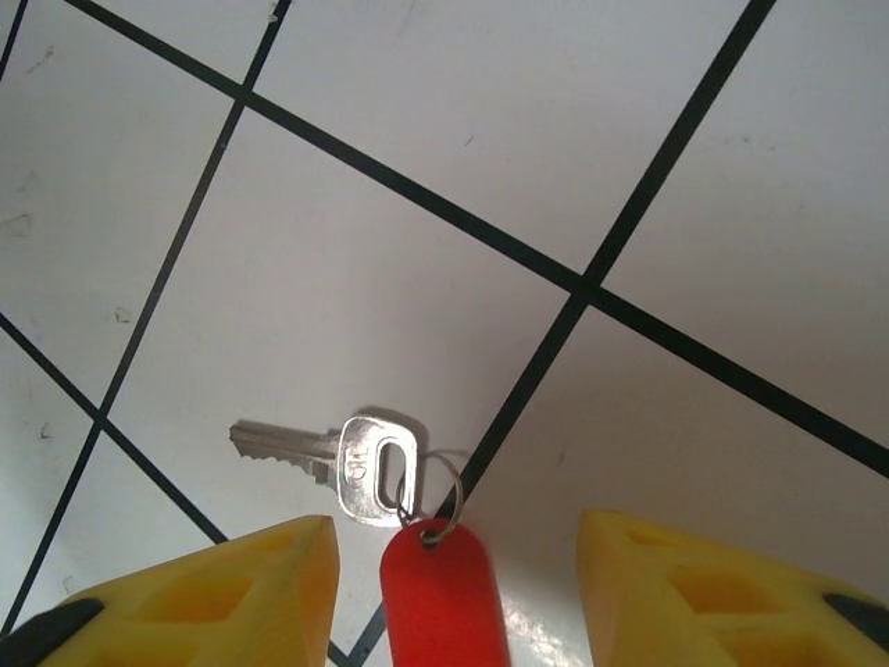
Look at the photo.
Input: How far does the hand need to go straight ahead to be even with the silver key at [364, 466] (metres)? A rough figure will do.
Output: 0.03 m
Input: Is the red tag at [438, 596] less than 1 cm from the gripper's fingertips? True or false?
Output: false
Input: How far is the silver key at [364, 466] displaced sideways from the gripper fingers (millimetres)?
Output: 20 mm to the left
